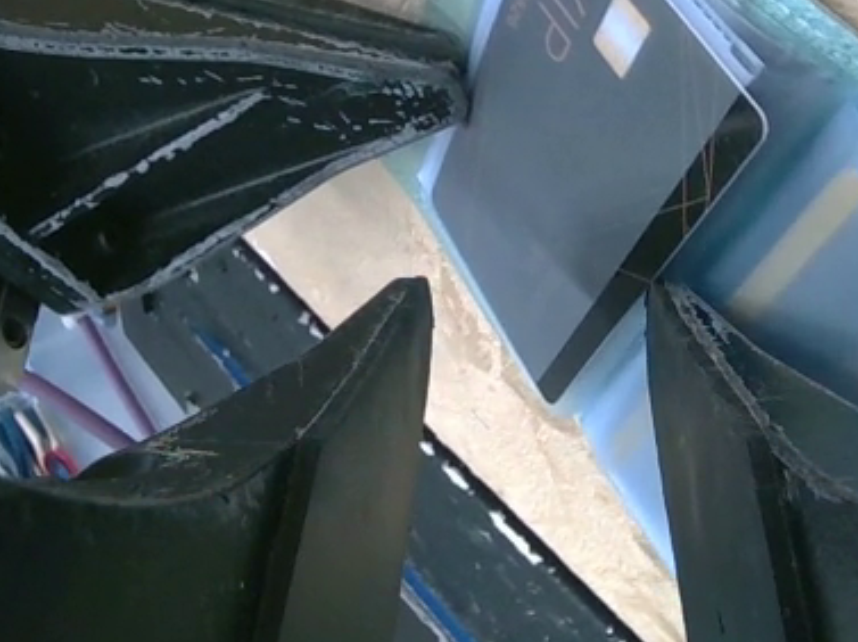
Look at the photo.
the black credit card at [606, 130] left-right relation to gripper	Right.
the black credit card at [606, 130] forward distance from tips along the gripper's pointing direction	16 mm.
